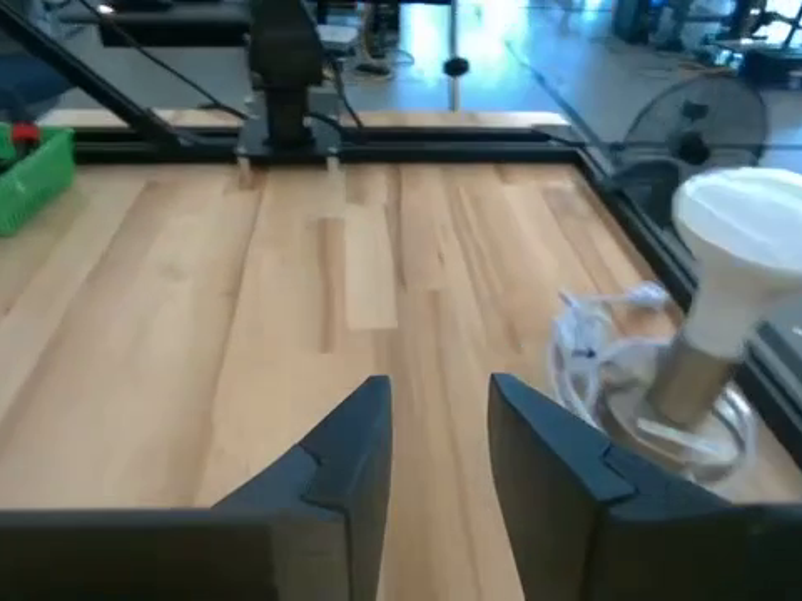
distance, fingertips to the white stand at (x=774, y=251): 22.1cm
